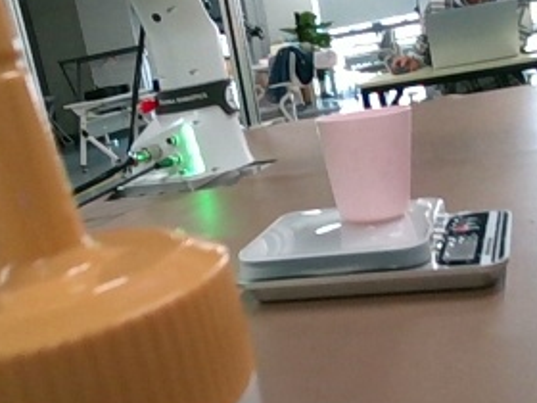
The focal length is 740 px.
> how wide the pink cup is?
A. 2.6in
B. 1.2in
A.
